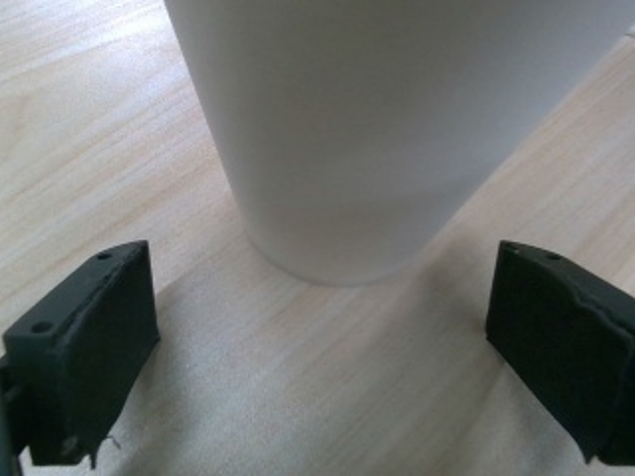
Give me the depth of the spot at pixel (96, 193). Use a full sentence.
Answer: From the lens, the spot at pixel (96, 193) is about 0.119 m away.
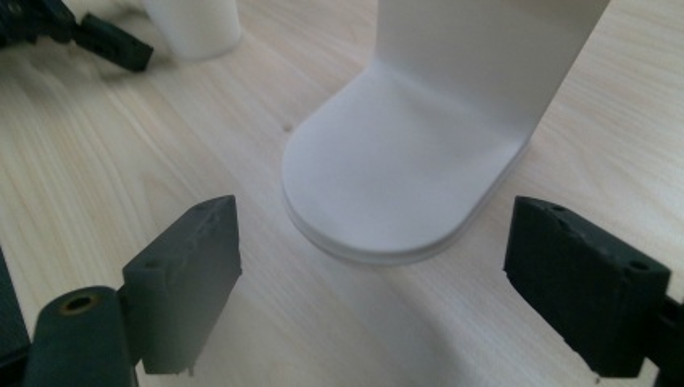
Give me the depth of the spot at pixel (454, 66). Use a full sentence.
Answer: From the lens, the spot at pixel (454, 66) is about 0.184 m away.
